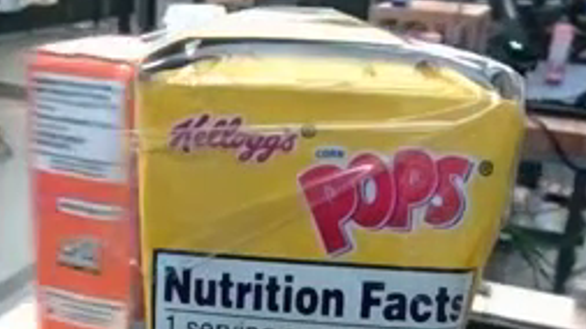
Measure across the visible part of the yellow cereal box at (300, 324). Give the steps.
Physical span ≈ 3.4 cm
Endpoints: (149, 324), (462, 324)
Span in the image = 462 - 149 = 313 px
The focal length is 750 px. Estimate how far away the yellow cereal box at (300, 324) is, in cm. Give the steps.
Depth = focal length × physical span / span in the image = 750 × 3.4 / 313 = 8.1 cm
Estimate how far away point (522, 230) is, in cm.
269.3
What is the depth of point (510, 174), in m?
0.081
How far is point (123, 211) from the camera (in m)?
0.264
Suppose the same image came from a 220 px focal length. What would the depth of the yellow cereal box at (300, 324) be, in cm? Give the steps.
Depth = focal length × physical span / span in the image = 220 × 3.4 / 313 = 2.4 cm
